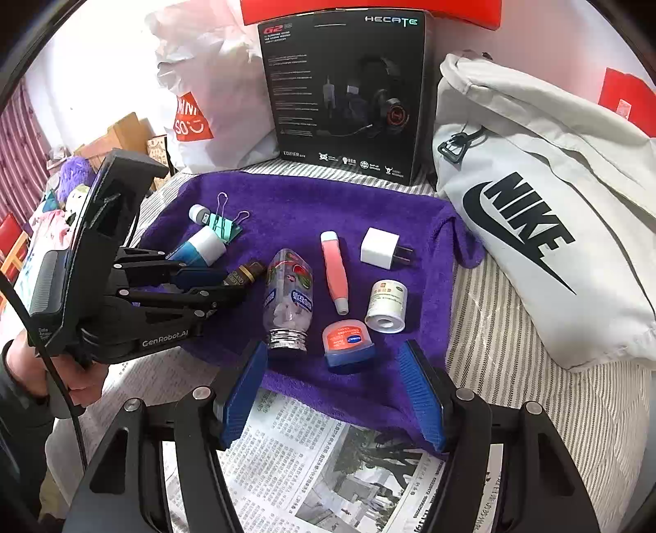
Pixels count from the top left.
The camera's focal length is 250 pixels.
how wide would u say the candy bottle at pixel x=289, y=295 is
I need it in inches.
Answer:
approximately 1.4 in
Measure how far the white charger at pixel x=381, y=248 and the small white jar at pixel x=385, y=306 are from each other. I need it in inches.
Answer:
approximately 2.3 in
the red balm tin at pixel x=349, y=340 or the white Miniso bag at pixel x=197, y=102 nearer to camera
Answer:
the red balm tin
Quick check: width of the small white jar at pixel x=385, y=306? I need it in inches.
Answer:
approximately 1.1 in
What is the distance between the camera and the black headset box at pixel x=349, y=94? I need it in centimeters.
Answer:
approximately 23.9 cm
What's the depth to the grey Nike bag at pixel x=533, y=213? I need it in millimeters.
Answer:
approximately 152 mm
